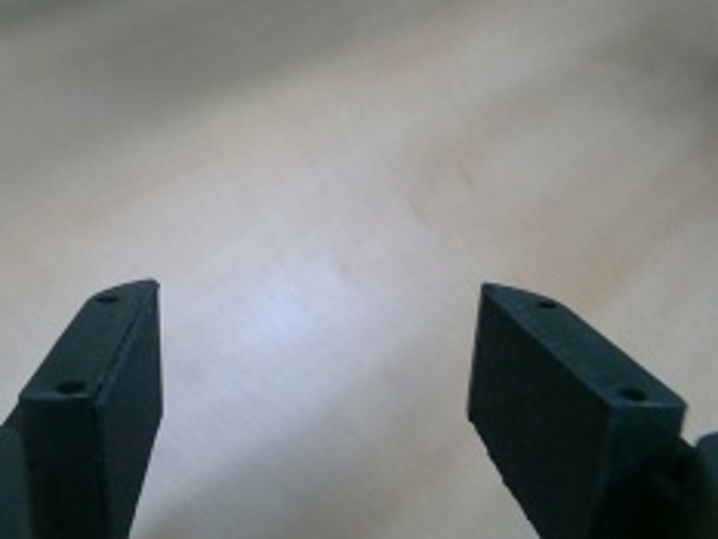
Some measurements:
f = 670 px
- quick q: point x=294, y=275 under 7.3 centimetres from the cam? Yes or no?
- No
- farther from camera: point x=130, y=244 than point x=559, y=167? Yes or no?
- No
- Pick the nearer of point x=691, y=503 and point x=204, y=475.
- The closer one is point x=691, y=503.
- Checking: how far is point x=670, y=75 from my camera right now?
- 25.0 centimetres or so.
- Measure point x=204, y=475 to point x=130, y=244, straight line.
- roughly 5.9 centimetres
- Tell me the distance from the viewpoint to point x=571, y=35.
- Its depth is about 25.6 centimetres.
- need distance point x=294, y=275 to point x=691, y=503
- It's about 9.9 centimetres.
